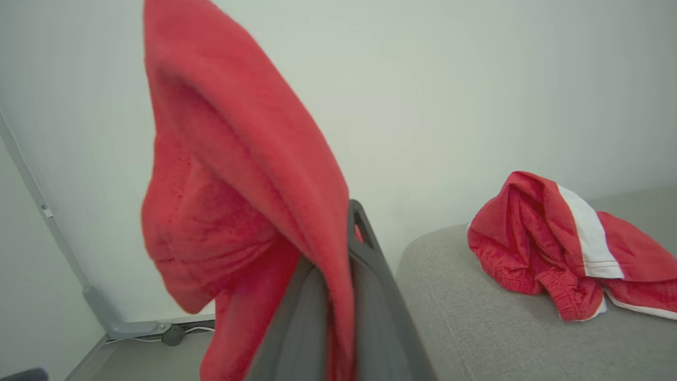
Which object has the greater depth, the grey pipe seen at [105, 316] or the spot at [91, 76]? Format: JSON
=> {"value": "grey pipe seen at [105, 316]"}
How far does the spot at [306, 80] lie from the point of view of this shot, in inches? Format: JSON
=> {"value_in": 21.3}
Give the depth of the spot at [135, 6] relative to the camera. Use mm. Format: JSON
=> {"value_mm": 489}
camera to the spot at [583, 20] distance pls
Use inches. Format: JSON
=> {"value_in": 19.1}
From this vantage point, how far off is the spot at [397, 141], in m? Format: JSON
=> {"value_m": 0.590}
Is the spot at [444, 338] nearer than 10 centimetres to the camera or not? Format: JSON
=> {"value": false}
